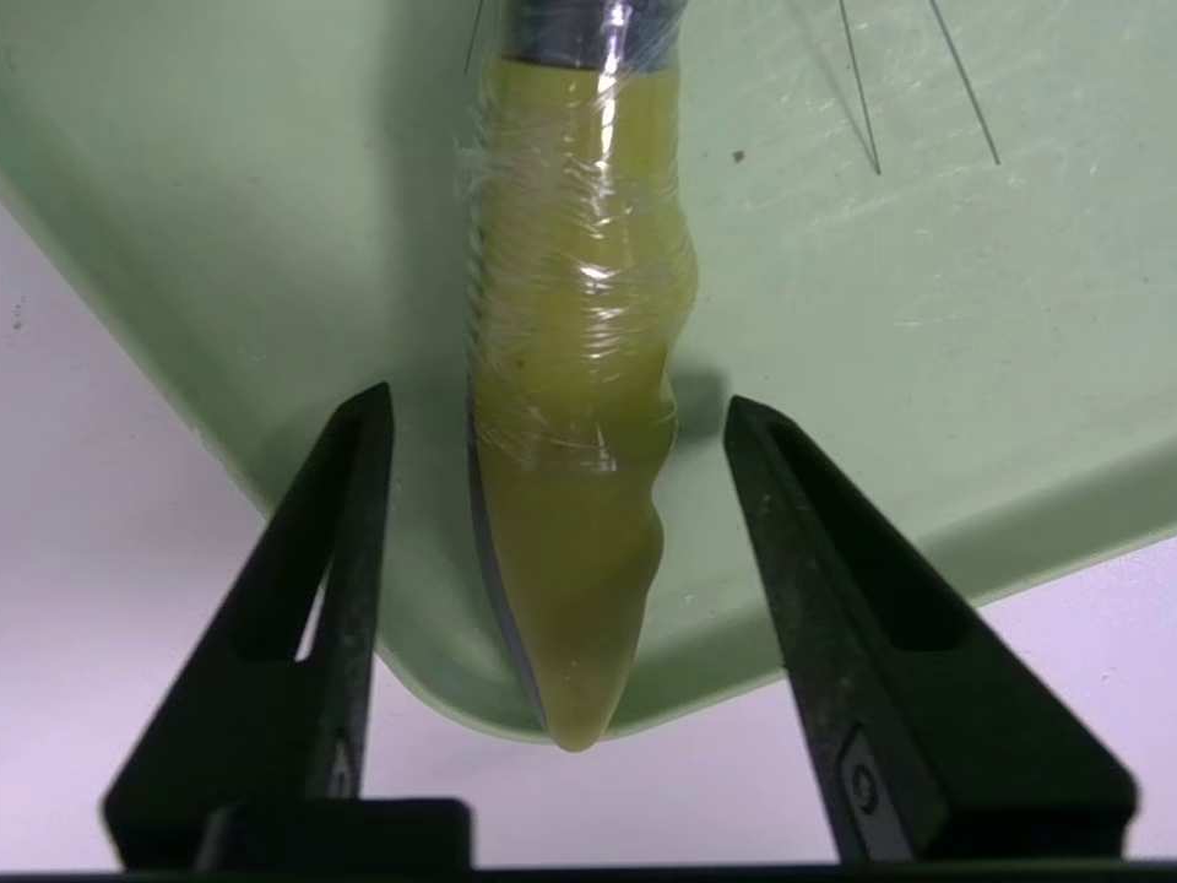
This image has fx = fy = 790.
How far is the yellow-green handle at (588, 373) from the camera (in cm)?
10.2
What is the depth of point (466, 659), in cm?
15.4
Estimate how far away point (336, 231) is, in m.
0.117
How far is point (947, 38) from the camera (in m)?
0.105
